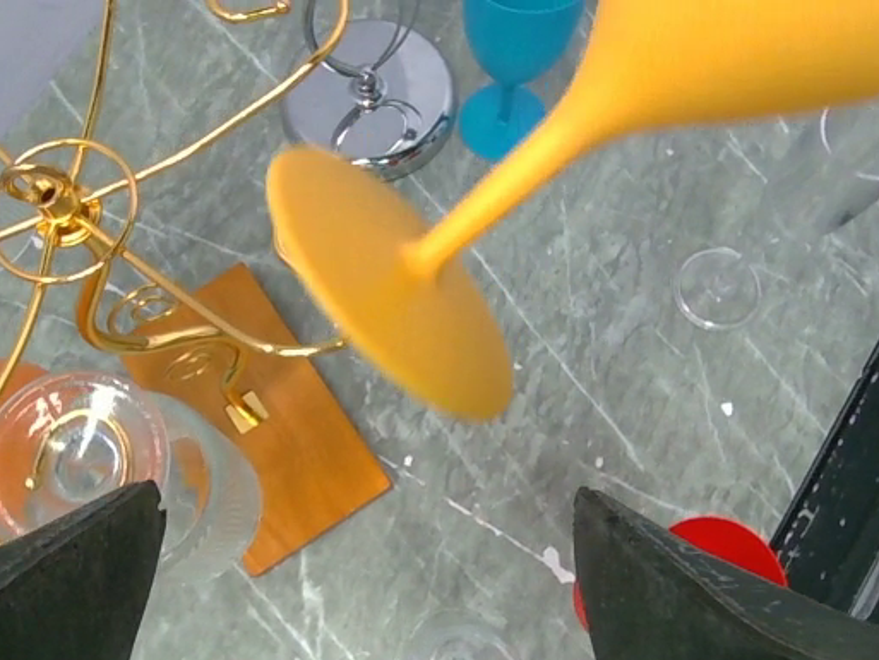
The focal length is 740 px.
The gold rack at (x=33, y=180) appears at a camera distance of 0.250 meters.
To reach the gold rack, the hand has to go left.
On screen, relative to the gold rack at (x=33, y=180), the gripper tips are lower.
